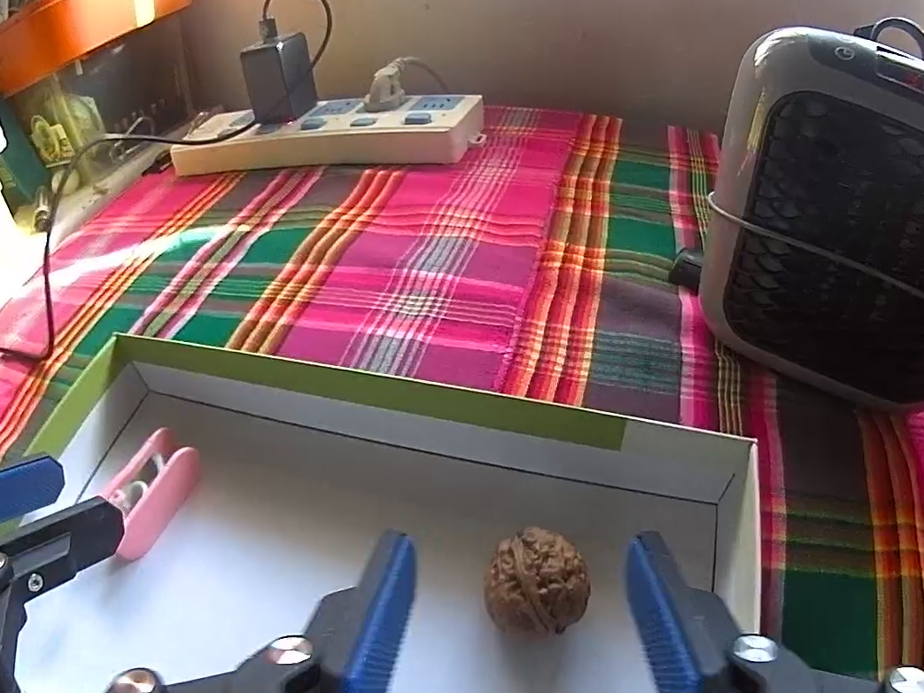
Q: Measuring x from the photo's centre, increasing to the left, is the grey fan heater at (871, 220)'s horizontal error negative or positive?
A: Negative
Q: From the middle of the image, which direction, left or right, should a sideways sweep go so that it meets the grey fan heater at (871, 220) on its way to the border?
A: Right
Q: After a quarter turn clockwise of the image, which of the walnut at (539, 580) or the grey fan heater at (871, 220) lies closer to the right edge?
A: The grey fan heater
